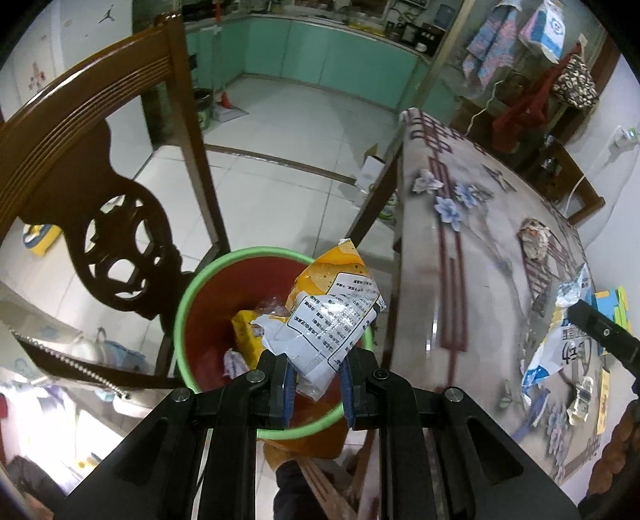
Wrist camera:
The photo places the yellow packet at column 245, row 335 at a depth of 0.414 meters.
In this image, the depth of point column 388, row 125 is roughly 1.954 meters.
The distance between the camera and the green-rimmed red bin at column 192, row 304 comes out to 0.282 meters.
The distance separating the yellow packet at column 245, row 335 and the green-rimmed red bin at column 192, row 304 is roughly 0.155 meters.
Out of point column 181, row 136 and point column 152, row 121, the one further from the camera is point column 152, row 121.
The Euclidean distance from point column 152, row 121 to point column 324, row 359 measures 1.804 meters.
